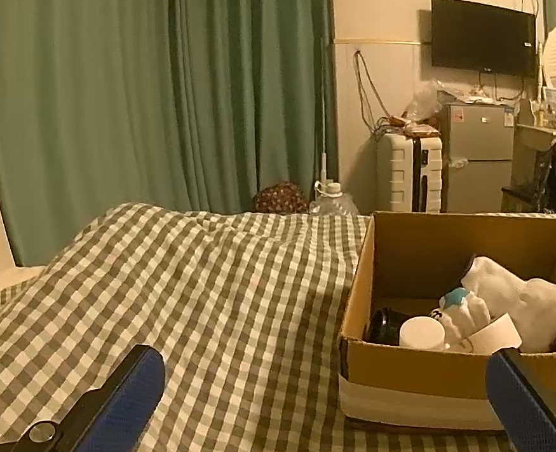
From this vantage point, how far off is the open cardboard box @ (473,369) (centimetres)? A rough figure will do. The camera is 22 cm from the open cardboard box @ (473,369).
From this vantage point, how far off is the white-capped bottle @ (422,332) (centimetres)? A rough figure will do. The camera is 25 cm from the white-capped bottle @ (422,332).
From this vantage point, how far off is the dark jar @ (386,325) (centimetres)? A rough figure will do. The camera is 34 cm from the dark jar @ (386,325).
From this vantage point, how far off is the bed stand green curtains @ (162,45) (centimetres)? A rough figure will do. The camera is 195 cm from the bed stand green curtains @ (162,45).
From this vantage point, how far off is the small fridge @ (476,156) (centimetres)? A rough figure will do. The camera is 184 cm from the small fridge @ (476,156).
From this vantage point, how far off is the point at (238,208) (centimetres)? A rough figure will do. The camera is 246 cm from the point at (238,208).
